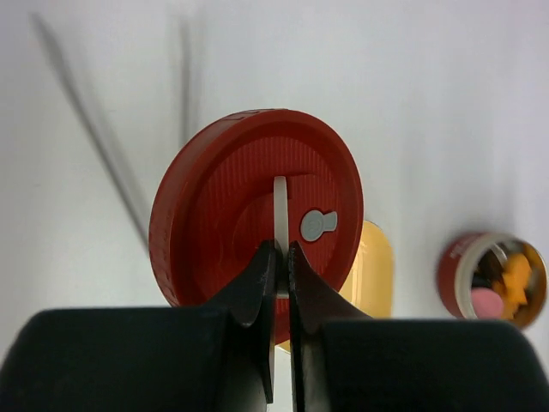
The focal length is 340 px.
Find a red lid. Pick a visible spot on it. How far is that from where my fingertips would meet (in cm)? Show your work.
Where the fingertips would meet: at (281, 249), depth ~ 14.9 cm
Red lid: at (212, 208), depth ~ 13.9 cm
Ahead = object depth - fingertip depth = 13.9 - 14.9 = -1.0 cm
Right of the fingertips ~ -2.9 cm
Down from the fingertips ~ -1.9 cm
Total distance = sqrt(ahead**2 + right**2 + down**2) = sqrt((-1.0)**2 + (-2.9)**2 + (-1.9)**2) = 3.6 cm
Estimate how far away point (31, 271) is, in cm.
31.9
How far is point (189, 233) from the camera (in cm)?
13.7
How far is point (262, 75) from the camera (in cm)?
36.5
